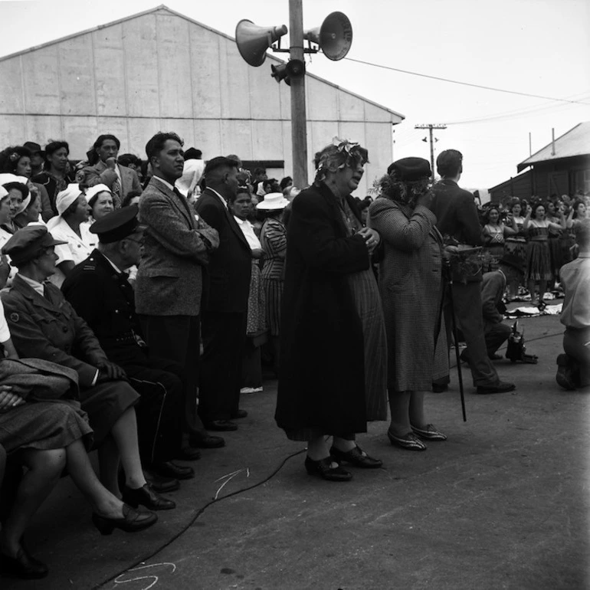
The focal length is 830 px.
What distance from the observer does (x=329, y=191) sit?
203 inches

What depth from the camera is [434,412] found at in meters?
6.77

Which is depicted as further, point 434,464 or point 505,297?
point 505,297

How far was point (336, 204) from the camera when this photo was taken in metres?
5.15

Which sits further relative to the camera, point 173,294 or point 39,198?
point 39,198

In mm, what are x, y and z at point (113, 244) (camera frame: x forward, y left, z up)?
(4918, 1078, 302)

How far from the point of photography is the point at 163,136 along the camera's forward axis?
5.63m

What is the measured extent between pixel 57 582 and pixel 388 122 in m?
22.3

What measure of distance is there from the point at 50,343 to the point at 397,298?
92.0 inches

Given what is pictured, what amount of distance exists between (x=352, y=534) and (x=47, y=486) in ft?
4.81

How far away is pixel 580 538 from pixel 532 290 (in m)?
12.1

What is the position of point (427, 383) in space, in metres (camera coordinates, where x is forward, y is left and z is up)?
(5.52, -0.88, -0.59)

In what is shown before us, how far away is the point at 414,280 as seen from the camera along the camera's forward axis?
18.2ft

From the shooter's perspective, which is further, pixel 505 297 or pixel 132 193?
pixel 505 297

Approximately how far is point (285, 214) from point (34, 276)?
3.57 m

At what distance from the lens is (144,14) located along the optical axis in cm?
2203

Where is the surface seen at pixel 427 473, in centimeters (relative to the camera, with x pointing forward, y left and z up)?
(506, -81, -109)

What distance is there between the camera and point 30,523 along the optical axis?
14.6ft

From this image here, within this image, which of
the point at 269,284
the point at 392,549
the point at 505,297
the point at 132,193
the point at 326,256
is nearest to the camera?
the point at 392,549

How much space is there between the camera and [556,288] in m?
17.3

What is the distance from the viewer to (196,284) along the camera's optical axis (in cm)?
561

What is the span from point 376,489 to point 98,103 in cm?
1885

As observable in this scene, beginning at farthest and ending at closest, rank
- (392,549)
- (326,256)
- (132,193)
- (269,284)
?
(269,284) → (132,193) → (326,256) → (392,549)
